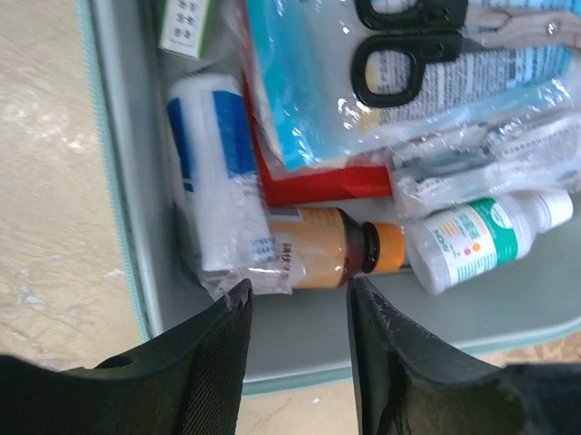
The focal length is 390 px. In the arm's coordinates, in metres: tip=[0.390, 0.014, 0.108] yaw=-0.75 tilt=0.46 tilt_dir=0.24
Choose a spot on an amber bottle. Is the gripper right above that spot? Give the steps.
Amber bottle: at (322, 257)
Where the gripper would land: (284, 227)
Gap right in the image: about 0.017 m
Gap up in the image: about -0.015 m
Image right, in the arm's axes = (cos(yaw), sin(yaw)) = (cos(-0.75), sin(-0.75)) = (0.732, -0.682)
Image up, in the arm's axes = (-sin(yaw), cos(yaw)) = (0.682, 0.732)
Move = gap right * image right + gap up * image up = 0.017 * (0.732, -0.682) + (-0.015) * (0.682, 0.732) = (0.002, -0.023) m
Target = tip + move = (0.390, 0.014) + (0.002, -0.023) = (0.392, -0.009) m
Distance to move = sqrt(0.002^2 + (-0.023)^2) = 0.023 m
Lined up (within 0.02 m)? 0.023 >= 0.02, so no
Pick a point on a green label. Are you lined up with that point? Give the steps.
Green label: at (482, 242)
Where the gripper would land: (284, 227)
Gap right in the image: about 0.112 m
Gap up in the image: about -0.020 m
Image right, in the arm's axes = (cos(yaw), sin(yaw)) = (cos(-0.75), sin(-0.75)) = (0.732, -0.682)
Image up, in the arm's axes = (-sin(yaw), cos(yaw)) = (0.682, 0.732)
Move = gap right * image right + gap up * image up = 0.112 * (0.732, -0.682) + (-0.020) * (0.682, 0.732) = (0.068, -0.091) m
Target = tip + move = (0.390, 0.014) + (0.068, -0.091) = (0.458, -0.077) m
Distance to move = sqrt(0.068^2 + (-0.091)^2) = 0.114 m
Lined up (within 0.02 m)? 0.114 >= 0.02, so no
